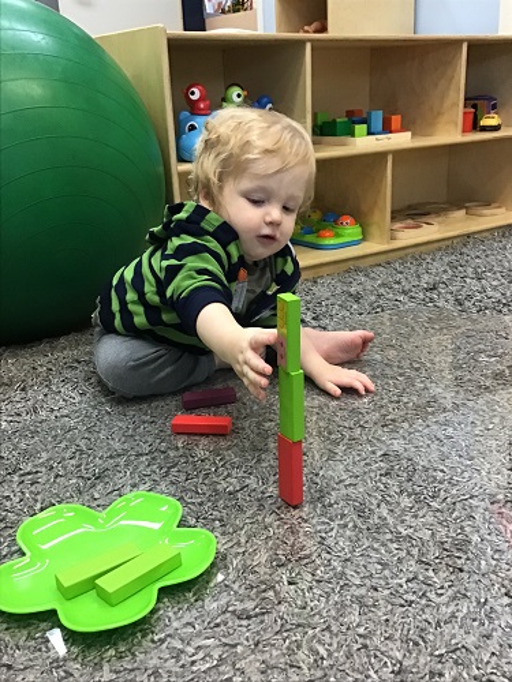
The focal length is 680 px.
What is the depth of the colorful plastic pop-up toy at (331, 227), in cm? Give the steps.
Opposite edges: (294, 230), (363, 236)
Physical span: about 17.9 cm
Span in pixels = sqrt((363 - 294)^2 + (236 - 230)^2) = 69 px
Distance from the camera = focal length * physical span / span in pixels = 680 * 17.9 / 69 = 176.4 cm
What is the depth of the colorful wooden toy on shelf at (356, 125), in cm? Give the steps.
Opposite edges: (313, 132), (411, 133)
Physical span: about 25.2 cm
Span in pixels = sqrt((411 - 313)^2 + (133 - 132)^2) = 98 px
Distance from the camera = focal length * physical span / span in pixels = 680 * 25.2 / 98 = 174.9 cm
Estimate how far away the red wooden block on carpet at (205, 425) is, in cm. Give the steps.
Opposite edges: (170, 423), (232, 425)
Physical span: about 7.7 cm
Span in pixels = sqrt((232 - 170)^2 + (425 - 423)^2) = 62 px
Distance from the camera = focal length * physical span / span in pixels = 680 * 7.7 / 62 = 84.5 cm
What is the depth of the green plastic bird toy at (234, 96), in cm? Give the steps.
Opposite edges: (222, 96), (247, 96)
Physical span: about 5.5 cm
Span in pixels = 247 - 222 = 25 px
Distance from the camera = focal length * physical span / span in pixels = 680 * 5.5 / 25 = 149.6 cm
